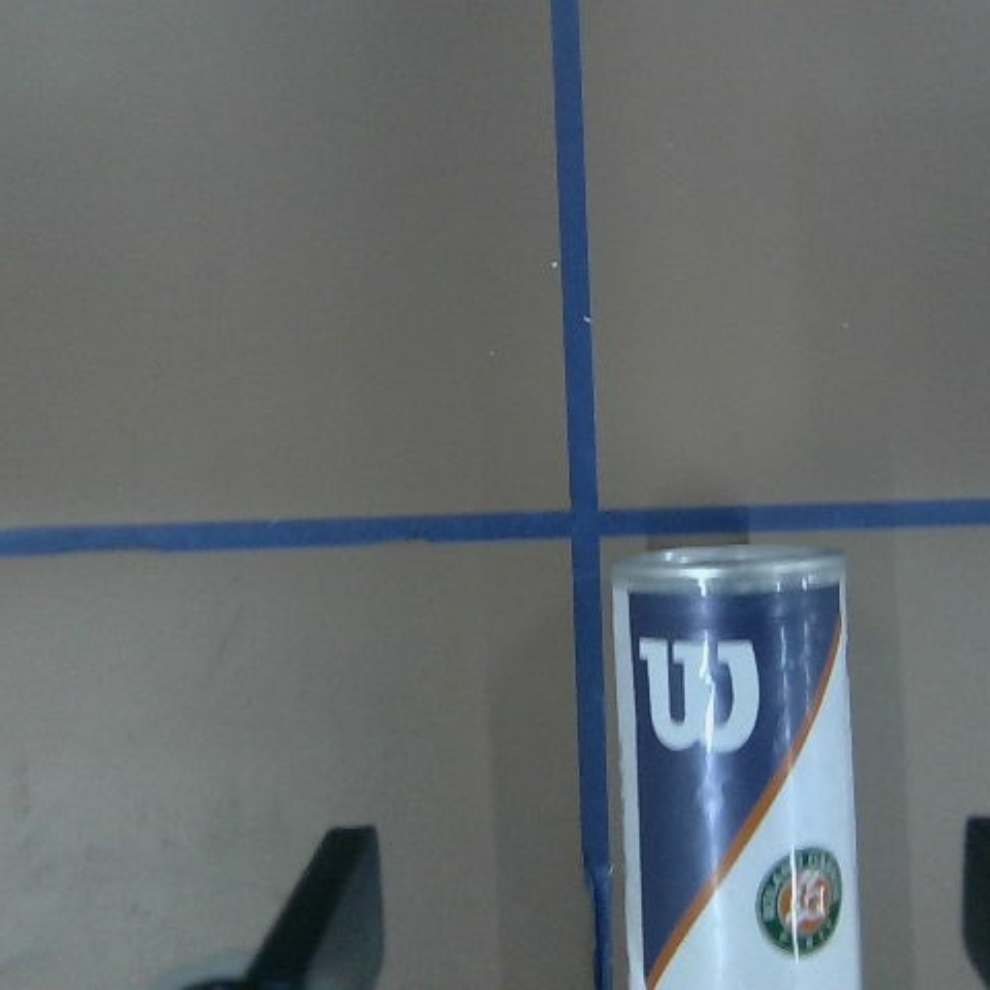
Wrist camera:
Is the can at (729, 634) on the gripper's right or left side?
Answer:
right
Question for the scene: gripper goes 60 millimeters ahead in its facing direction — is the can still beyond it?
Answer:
yes
